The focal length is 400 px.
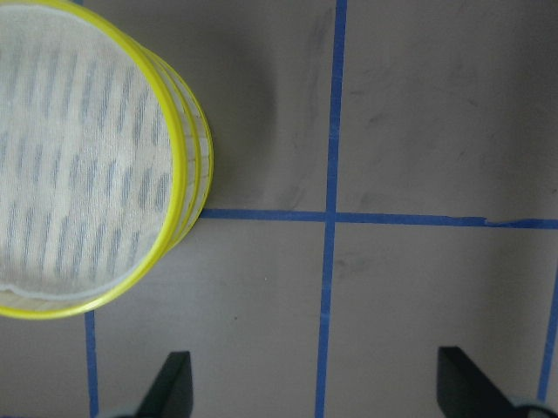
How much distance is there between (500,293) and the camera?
409 mm

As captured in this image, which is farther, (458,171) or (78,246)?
(458,171)

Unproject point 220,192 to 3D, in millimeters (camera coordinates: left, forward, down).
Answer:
(63, 393, -13)

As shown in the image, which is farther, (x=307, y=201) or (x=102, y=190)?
(x=307, y=201)

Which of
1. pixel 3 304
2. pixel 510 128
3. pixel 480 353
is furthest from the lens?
pixel 480 353

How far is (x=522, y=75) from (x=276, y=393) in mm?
399

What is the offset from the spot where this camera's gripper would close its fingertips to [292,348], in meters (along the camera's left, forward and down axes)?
(0.002, 0.261, 0.089)

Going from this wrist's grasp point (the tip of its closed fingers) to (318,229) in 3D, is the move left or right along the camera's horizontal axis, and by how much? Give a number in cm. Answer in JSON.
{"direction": "right", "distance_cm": 2.3}

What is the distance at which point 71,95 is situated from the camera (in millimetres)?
295

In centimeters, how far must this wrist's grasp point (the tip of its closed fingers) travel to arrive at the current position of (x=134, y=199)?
20.2

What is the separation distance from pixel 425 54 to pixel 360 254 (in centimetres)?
19.9

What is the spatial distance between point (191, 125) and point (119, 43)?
0.240 feet

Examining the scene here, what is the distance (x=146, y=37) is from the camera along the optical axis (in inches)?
14.52

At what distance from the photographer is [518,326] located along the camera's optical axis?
1.361 ft

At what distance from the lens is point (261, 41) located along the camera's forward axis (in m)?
0.369

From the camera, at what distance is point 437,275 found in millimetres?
406

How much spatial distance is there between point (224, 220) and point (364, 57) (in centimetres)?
20.3

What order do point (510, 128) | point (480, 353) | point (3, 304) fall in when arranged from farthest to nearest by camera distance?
point (480, 353)
point (510, 128)
point (3, 304)

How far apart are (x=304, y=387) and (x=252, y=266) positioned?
14.4 centimetres

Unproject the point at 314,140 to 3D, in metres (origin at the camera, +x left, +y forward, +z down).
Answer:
(-0.029, 0.384, -0.063)

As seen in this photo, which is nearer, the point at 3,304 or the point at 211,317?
the point at 3,304

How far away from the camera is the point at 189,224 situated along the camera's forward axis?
347 millimetres

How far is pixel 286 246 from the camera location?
1.318 feet

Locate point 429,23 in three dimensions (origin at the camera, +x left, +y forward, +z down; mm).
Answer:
(-132, 366, -166)

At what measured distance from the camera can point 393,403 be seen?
430 millimetres

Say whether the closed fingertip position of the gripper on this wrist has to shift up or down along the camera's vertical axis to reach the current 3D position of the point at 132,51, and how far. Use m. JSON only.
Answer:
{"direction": "up", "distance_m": 0.157}

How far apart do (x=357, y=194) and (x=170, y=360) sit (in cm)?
28.6
